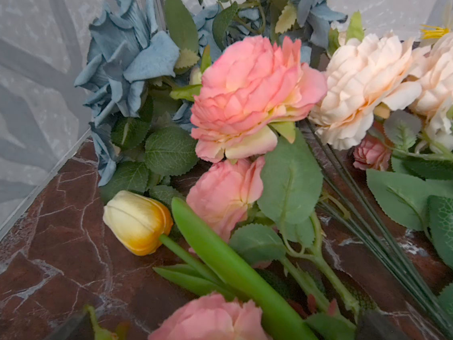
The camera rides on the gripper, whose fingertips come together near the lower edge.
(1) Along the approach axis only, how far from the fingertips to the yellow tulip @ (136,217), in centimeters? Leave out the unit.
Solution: 7.0
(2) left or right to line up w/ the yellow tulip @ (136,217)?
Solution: left
